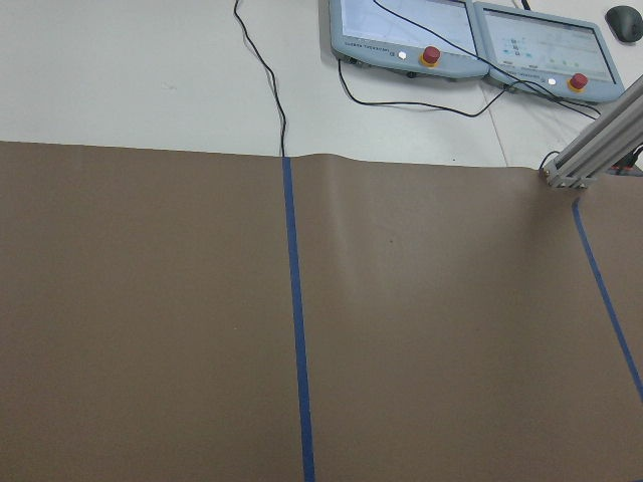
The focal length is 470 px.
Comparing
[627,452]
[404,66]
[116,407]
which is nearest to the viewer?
[116,407]

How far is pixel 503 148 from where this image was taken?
0.820 m

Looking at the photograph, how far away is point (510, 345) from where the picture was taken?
1.733 feet

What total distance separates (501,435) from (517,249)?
22.9cm

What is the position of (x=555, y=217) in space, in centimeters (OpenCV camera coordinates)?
(31.4, -3.6, 62.9)

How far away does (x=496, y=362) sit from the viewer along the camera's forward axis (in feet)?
1.691

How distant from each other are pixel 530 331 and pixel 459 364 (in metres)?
0.105

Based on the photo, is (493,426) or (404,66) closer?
(493,426)

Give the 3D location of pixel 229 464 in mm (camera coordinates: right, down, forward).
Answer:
(-82, 196, 414)

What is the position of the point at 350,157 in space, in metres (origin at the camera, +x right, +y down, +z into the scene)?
(0.044, -0.137, 0.737)

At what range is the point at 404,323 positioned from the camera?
51.2 cm

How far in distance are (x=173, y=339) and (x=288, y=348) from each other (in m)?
0.113

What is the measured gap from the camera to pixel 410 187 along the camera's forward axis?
59.8 cm

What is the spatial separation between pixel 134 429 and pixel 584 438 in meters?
0.456

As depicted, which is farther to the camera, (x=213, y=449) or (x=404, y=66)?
(x=404, y=66)

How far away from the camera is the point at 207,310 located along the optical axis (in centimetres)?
47.1

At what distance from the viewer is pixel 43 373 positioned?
41.4cm

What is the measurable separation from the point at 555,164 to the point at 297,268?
1.276 feet

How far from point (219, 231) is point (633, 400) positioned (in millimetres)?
507

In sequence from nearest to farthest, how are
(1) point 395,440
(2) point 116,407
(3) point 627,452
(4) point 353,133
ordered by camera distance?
1. (2) point 116,407
2. (1) point 395,440
3. (3) point 627,452
4. (4) point 353,133

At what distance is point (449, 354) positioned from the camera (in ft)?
1.663

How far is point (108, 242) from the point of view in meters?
0.480

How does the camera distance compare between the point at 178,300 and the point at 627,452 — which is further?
the point at 627,452
